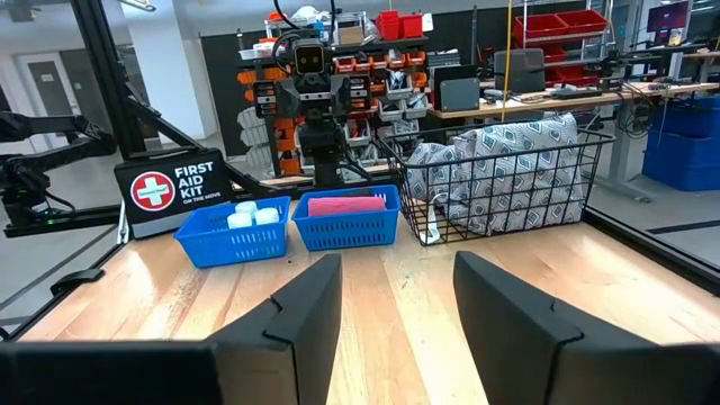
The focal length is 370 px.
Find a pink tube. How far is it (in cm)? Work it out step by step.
Location: (344, 205)
Endpoints: (308, 207), (384, 202)
Span in the image = sqrt((384 - 308)^2 + (207 - 202)^2) = 76 px
Physical span: about 10.4 cm
Depth = focal length * physical span / span in the image = 370 * 10.4 / 76 = 50.6 cm
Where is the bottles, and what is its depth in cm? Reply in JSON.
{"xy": [250, 216], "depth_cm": 51.8}
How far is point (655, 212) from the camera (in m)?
2.178
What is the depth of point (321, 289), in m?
0.079
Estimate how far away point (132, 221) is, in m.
0.605
